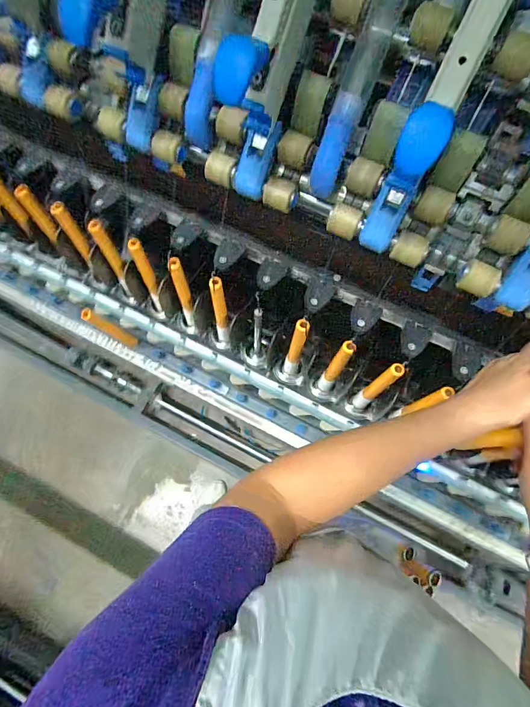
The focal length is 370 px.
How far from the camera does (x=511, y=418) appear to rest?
0.334 meters

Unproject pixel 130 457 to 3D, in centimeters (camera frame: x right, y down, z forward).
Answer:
(-48.6, 37.9, 132.8)

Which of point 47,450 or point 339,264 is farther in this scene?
point 47,450

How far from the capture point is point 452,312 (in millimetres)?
483

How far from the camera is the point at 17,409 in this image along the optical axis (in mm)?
1418

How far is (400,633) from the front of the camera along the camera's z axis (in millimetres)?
244

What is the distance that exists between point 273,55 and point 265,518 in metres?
0.392

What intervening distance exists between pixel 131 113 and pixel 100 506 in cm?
127.2

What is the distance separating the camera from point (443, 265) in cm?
37.3

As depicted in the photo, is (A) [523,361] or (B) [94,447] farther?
(B) [94,447]

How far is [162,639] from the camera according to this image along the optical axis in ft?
0.737

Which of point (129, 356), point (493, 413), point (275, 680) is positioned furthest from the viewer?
point (129, 356)

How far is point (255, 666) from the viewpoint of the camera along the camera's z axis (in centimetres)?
18.4

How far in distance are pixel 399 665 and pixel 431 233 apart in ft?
1.143

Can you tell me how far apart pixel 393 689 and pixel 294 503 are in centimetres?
16.1

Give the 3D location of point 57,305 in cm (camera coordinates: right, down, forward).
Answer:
(-50.0, -11.7, 88.3)

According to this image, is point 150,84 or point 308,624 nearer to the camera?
point 308,624

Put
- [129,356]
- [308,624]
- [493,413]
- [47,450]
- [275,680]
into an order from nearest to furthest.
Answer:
[275,680], [308,624], [493,413], [129,356], [47,450]

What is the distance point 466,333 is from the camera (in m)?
0.475

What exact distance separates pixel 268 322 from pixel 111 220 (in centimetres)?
29.4

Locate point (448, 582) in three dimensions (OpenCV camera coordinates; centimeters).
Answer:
(57.1, 71.2, 114.0)

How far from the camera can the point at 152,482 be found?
1.307 meters

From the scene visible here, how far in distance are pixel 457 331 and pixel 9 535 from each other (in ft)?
5.082
